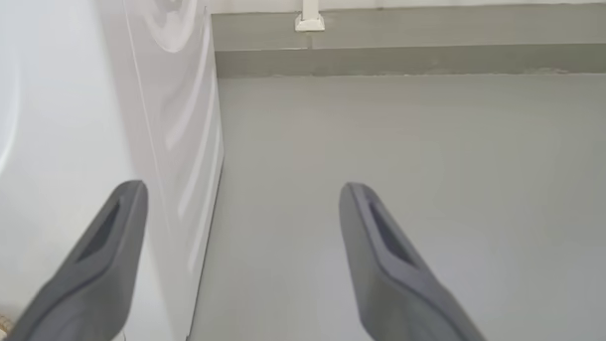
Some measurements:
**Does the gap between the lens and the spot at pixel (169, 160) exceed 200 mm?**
yes

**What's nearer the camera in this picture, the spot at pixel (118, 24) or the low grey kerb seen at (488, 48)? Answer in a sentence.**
Of the spot at pixel (118, 24) and the low grey kerb seen at (488, 48), the one in front from the camera's view is the spot at pixel (118, 24).

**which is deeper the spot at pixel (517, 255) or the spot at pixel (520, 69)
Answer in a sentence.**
Of the spot at pixel (517, 255) and the spot at pixel (520, 69), the one sitting further away is the spot at pixel (520, 69).

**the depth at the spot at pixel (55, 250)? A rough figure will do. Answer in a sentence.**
Seen from the camera, the spot at pixel (55, 250) lies at a depth of 431 mm.

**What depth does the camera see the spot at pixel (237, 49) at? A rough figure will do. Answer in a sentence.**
The distance from the camera to the spot at pixel (237, 49) is 1093 mm.

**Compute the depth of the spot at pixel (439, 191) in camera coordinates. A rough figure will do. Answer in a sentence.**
The z-distance from the camera to the spot at pixel (439, 191) is 817 mm.

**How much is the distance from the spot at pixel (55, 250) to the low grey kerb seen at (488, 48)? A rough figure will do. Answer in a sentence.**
A straight line from the spot at pixel (55, 250) to the low grey kerb seen at (488, 48) would be 980 mm long.

